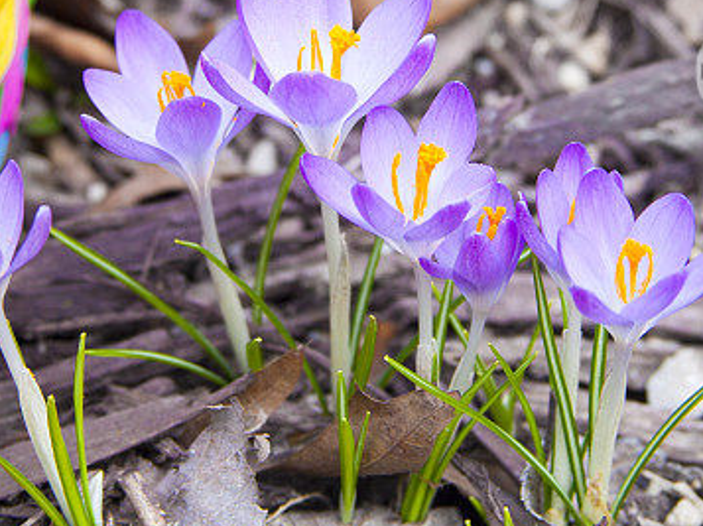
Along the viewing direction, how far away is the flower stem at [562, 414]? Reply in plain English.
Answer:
It's about 35.7 cm away.
